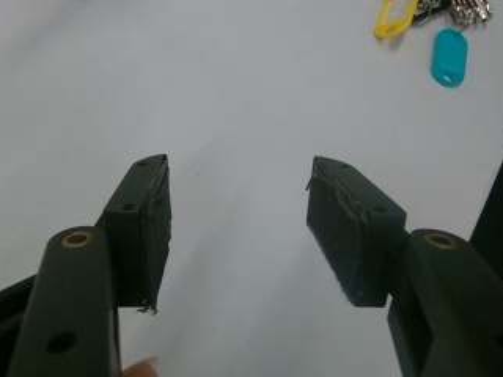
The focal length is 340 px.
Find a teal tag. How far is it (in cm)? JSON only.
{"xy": [450, 49], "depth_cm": 22.6}
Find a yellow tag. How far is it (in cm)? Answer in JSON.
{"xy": [385, 25], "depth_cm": 22.3}
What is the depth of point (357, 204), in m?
0.083
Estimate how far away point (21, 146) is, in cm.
17.4
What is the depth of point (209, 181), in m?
0.180
